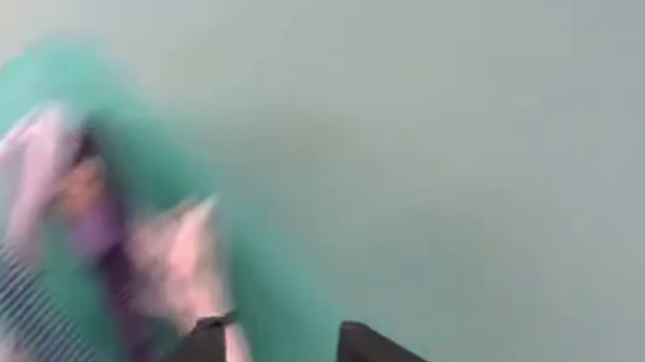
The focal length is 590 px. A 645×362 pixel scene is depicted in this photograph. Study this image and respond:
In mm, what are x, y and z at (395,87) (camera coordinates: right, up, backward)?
(24, 31, -208)

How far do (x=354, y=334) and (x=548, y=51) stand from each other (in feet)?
0.469

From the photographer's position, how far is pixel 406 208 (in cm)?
20.6

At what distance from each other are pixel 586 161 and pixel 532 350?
64mm

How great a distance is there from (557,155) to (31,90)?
18.9 centimetres

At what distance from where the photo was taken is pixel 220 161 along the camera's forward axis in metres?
0.211

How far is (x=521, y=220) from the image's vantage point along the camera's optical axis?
20.4cm

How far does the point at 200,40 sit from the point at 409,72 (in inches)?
2.92

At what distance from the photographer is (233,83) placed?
211 mm

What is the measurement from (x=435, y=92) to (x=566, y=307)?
83 mm

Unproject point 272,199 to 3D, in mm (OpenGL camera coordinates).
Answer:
(-18, -7, -210)

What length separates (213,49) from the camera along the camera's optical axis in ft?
0.695

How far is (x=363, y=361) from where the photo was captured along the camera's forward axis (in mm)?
87

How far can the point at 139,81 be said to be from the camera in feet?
0.700

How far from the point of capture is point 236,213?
0.692 ft

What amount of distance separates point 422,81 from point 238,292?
0.097 metres

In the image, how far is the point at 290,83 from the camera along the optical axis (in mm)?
210

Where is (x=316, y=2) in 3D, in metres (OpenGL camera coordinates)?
(-0.003, 0.061, -0.210)
